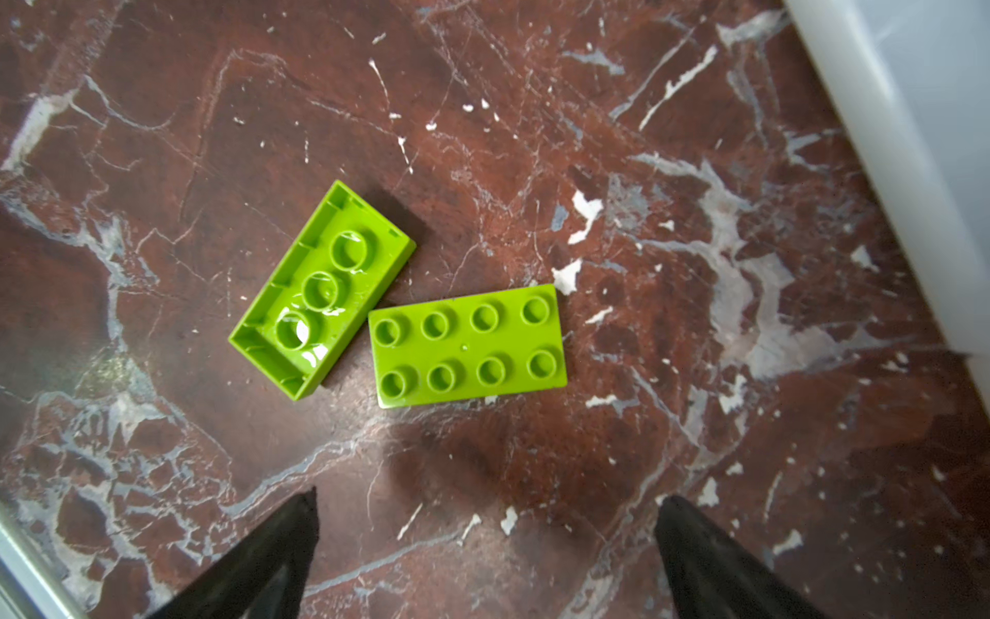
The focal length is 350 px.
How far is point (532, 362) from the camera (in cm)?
11.2
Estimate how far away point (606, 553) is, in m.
0.12
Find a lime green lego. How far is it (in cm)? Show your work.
Location: (342, 263)
Edges: (263, 373), (377, 211)
Size in the image = √((377 − 263)² + (373 − 211)²) = 198 px
Physical size ≈ 6.5 cm
Distance from the camera = focal length × physical size ÷ size in the image = 350 × 6.5 ÷ 198 = 11.5 cm
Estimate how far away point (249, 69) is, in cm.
13.5
